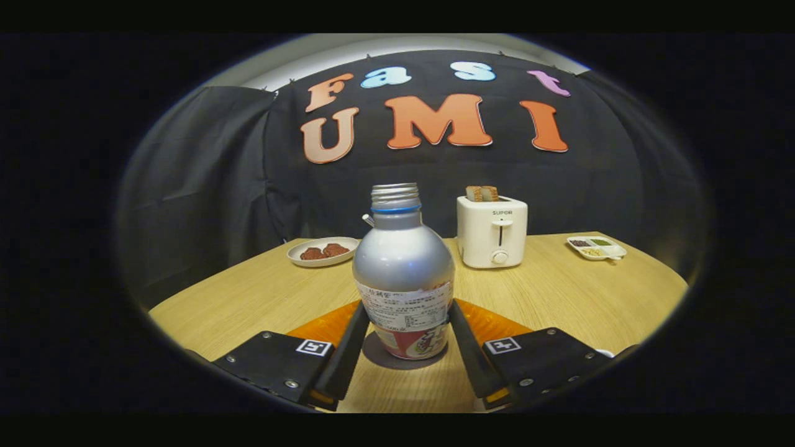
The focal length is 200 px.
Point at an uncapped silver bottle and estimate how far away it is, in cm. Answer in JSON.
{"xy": [404, 267], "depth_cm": 9.9}
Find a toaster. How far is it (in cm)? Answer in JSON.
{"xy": [492, 231], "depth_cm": 36.2}
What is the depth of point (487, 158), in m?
0.639
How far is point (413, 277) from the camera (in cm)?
9.9
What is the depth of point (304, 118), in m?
0.838
